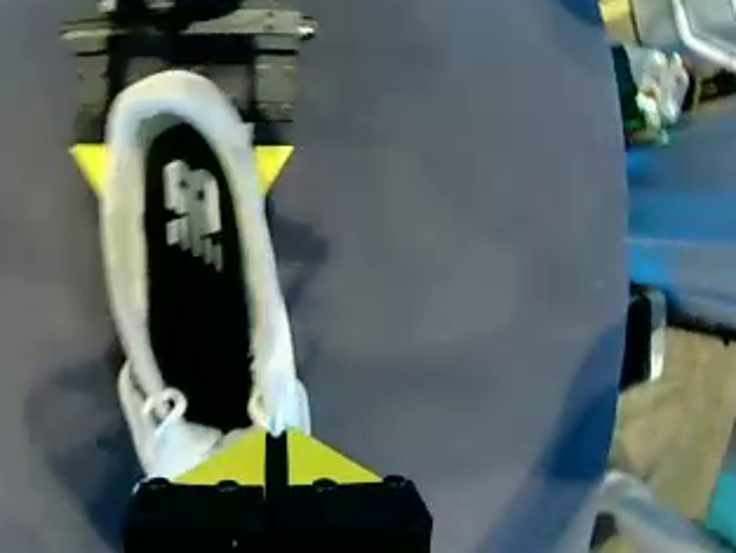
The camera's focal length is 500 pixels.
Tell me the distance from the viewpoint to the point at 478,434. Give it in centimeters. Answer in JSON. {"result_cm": 37.1}
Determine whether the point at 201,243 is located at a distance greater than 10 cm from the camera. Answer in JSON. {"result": true}
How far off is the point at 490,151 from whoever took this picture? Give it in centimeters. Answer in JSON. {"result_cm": 34.8}
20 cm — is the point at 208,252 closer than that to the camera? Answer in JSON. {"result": false}
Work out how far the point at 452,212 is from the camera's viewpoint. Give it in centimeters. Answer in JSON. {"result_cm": 34.3}
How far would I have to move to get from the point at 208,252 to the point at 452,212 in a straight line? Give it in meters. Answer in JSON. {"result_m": 0.171}
